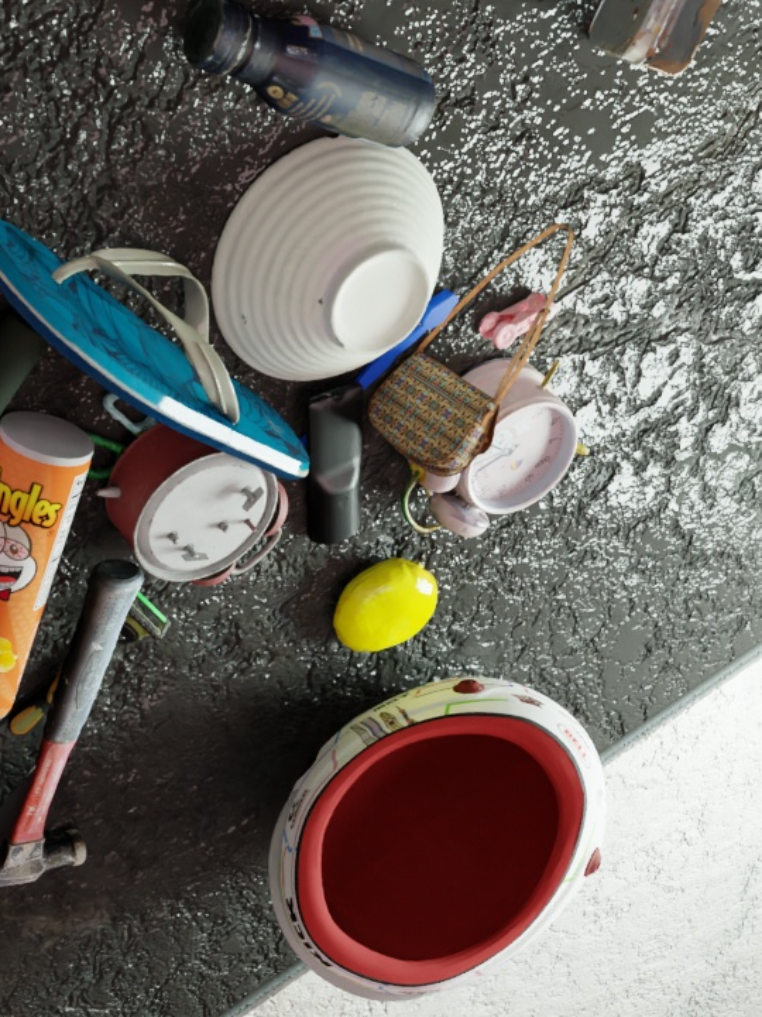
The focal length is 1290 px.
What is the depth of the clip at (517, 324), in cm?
96.1
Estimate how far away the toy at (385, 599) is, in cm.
106.8
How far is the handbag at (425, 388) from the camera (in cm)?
92.7
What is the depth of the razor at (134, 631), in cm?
96.9
